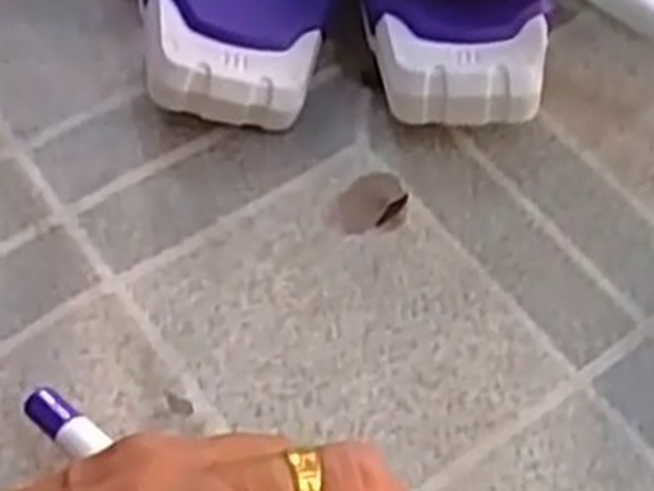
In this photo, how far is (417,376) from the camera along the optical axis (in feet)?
1.007

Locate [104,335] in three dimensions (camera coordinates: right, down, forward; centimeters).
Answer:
(-6.2, 2.5, 31.7)

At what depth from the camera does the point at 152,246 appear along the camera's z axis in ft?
1.097

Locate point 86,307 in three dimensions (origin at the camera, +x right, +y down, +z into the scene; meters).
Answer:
(-0.068, 0.018, 0.322)

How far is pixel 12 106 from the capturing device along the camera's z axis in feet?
1.197

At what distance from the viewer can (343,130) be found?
356mm

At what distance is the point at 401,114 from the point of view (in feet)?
1.095

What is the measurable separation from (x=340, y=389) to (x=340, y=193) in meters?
0.066

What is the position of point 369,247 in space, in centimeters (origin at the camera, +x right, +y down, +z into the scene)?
(1.3, 0.1, 33.0)

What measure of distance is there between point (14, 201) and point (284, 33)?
0.096m

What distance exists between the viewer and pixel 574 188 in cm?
33.7

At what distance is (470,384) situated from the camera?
303 millimetres

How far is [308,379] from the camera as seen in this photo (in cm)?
30.8

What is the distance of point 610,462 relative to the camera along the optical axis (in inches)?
11.38

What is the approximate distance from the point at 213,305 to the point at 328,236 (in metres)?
0.040
